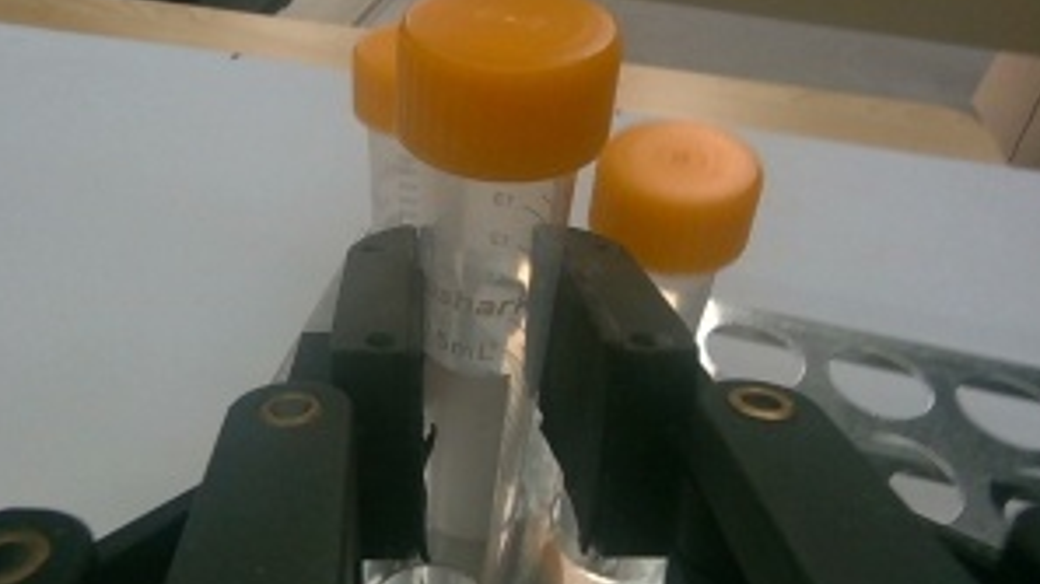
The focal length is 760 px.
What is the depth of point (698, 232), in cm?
9.2
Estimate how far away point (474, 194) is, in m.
0.068
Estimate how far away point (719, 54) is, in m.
2.049
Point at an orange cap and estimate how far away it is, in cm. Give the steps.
Position in the image: (677, 190)
Edge pixels: (598, 178), (751, 216)
Size in pixels = √((751 - 598)² + (216 - 178)²) = 158 px
Actual size ≈ 1.9 cm
Depth = focal length × actual size / size in pixels = 760 × 1.9 / 158 = 9.1 cm
